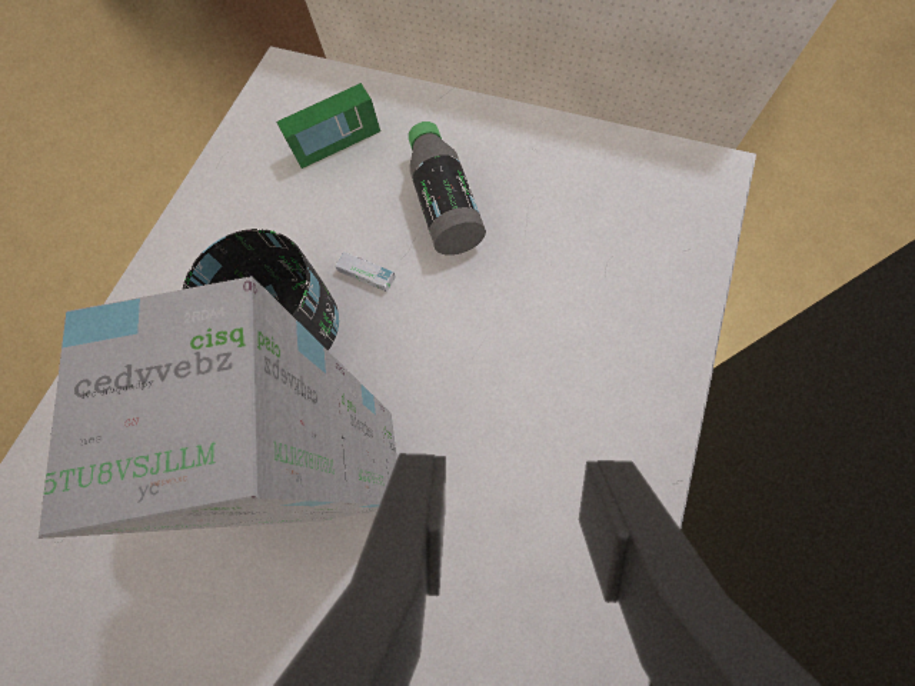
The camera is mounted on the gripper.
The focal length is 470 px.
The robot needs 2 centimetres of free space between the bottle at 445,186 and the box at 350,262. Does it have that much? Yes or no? yes
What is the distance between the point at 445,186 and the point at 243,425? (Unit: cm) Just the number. 30
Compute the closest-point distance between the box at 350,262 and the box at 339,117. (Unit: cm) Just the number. 12
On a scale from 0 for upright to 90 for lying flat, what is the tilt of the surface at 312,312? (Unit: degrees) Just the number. 0
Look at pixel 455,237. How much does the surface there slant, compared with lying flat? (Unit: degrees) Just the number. 90
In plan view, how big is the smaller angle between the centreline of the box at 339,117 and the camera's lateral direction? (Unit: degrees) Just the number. 28
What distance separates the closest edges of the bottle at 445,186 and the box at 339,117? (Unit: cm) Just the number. 5
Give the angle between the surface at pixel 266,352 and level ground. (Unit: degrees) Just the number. 90
